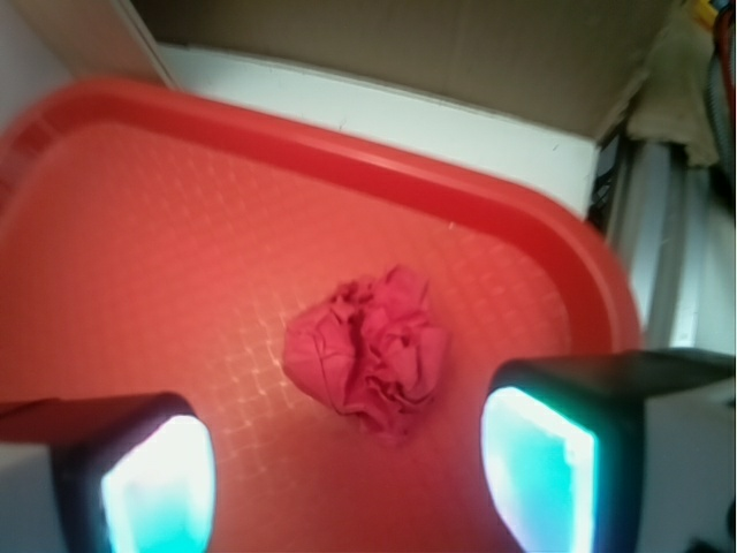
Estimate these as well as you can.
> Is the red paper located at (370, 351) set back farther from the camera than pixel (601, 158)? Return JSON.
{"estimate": false}
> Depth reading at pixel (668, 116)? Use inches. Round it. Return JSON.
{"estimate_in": 6}
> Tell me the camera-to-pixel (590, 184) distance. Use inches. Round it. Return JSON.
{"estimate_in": 6}
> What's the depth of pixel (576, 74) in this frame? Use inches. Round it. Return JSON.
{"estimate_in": 6}
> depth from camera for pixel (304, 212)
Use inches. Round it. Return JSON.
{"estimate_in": 6}
